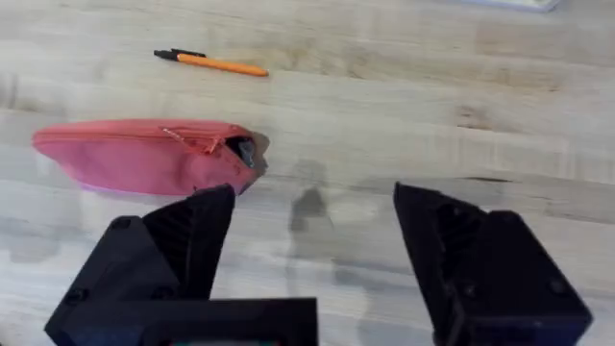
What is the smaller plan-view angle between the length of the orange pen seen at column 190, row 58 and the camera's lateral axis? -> 12 degrees
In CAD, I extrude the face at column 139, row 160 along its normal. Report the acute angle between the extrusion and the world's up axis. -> 46 degrees
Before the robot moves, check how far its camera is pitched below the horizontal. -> 84 degrees
